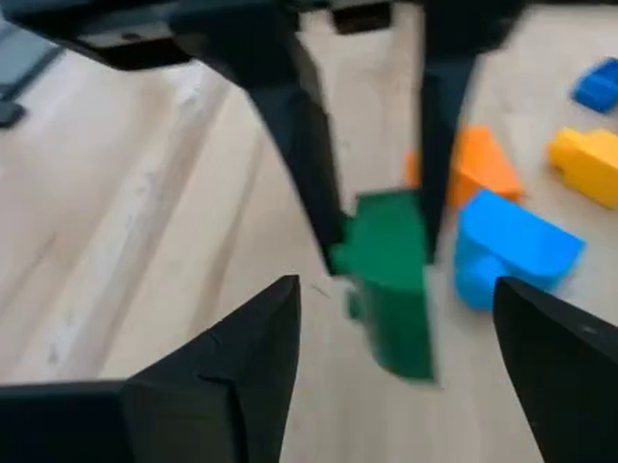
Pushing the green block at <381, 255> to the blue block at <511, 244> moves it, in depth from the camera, farther
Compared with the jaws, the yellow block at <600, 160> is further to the right in the image.
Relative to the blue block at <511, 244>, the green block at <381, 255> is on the left in the image.
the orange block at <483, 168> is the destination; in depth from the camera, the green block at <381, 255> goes farther
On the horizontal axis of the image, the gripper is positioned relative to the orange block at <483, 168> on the left.
